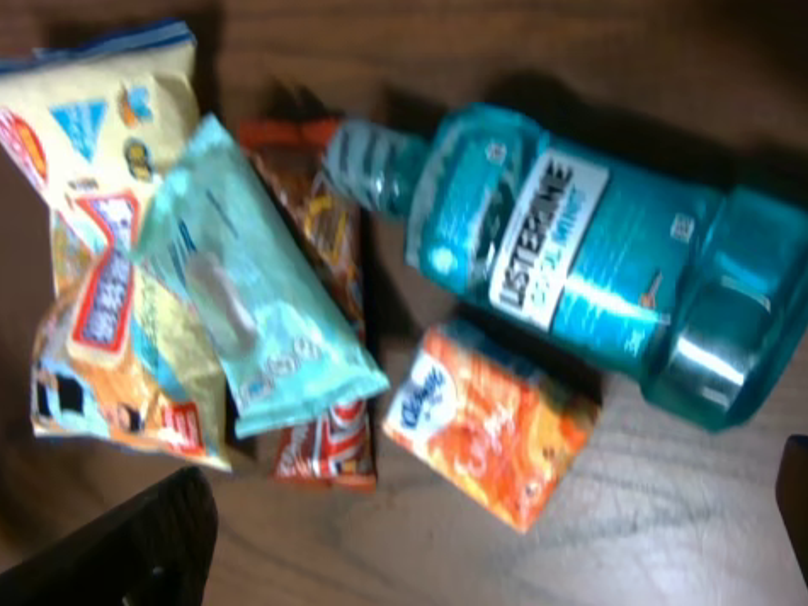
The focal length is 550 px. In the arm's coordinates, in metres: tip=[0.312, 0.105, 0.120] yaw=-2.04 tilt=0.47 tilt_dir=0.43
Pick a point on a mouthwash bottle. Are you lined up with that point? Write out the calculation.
Mouthwash bottle: pixel (587, 264)
Going straight down, the gripper lands at: (593, 360)
Offset right in the image ≈ -0.002 m
Offset up in the image ≈ 0.034 m
Image right, in the arm's axes = (cos(yaw), sin(yaw)) = (cos(-2.04), sin(-2.04)) = (-0.452, -0.892)
Image up, in the arm's axes = (-sin(yaw), cos(yaw)) = (0.892, -0.452)
Move = offset right × image right + offset up × image up = -0.002 × (-0.452, -0.892) + 0.034 × (0.892, -0.452) = (0.031, -0.014) m
Goal = tip + move = (0.312, 0.105) + (0.031, -0.014) = (0.343, 0.091) m
Distance to move = √(0.031² + (-0.014)²) = 0.034 m
Lined up (within 0.02 m)? 0.034 ≥ 0.02, so no
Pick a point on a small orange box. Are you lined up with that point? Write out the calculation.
Small orange box: pixel (485, 417)
Going straight down, the gripper lands at: (593, 360)
Offset right in the image ≈ -0.042 m
Offset up in the image ≈ -0.028 m
Image right, in the arm's axes = (cos(yaw), sin(yaw)) = (cos(-2.04), sin(-2.04)) = (-0.452, -0.892)
Image up, in the arm's axes = (-sin(yaw), cos(yaw)) = (0.892, -0.452)
Move = offset right × image right + offset up × image up = -0.042 × (-0.452, -0.892) + (-0.028) × (0.892, -0.452) = (-0.006, 0.050) m
Goal = tip + move = (0.312, 0.105) + (-0.006, 0.050) = (0.306, 0.155) m
Distance to move = √((-0.006)² + 0.050²) = 0.050 m
Lined up (within 0.02 m)? 0.050 ≥ 0.02, so no
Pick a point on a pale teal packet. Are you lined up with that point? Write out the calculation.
Pale teal packet: pixel (256, 285)
Going straight down, the gripper lands at: (593, 360)
Offset right in the image ≈ -0.130 m
Offset up in the image ≈ 0.022 m
Image right, in the arm's axes = (cos(yaw), sin(yaw)) = (cos(-2.04), sin(-2.04)) = (-0.452, -0.892)
Image up, in the arm's axes = (-sin(yaw), cos(yaw)) = (0.892, -0.452)
Move = offset right × image right + offset up × image up = -0.130 × (-0.452, -0.892) + 0.022 × (0.892, -0.452) = (0.078, 0.106) m
Goal = tip + move = (0.312, 0.105) + (0.078, 0.106) = (0.390, 0.211) m
Distance to move = √(0.078² + 0.106²) = 0.132 m
Lined up (within 0.02 m)? 0.132 ≥ 0.02, so no
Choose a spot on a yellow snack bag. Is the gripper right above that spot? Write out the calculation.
Yellow snack bag: pixel (97, 244)
Going straight down, the gripper lands at: (593, 360)
Offset right in the image ≈ -0.256 m
Offset up in the image ≈ 0.035 m
Image right, in the arm's axes = (cos(yaw), sin(yaw)) = (cos(-2.04), sin(-2.04)) = (-0.452, -0.892)
Image up, in the arm's axes = (-sin(yaw), cos(yaw)) = (0.892, -0.452)
Move = offset right × image right + offset up × image up = -0.256 × (-0.452, -0.892) + 0.035 × (0.892, -0.452) = (0.147, 0.213) m
Goal = tip + move = (0.312, 0.105) + (0.147, 0.213) = (0.459, 0.318) m
Distance to move = √(0.147² + 0.213²) = 0.259 m
Lined up (within 0.02 m)? 0.259 ≥ 0.02, so no
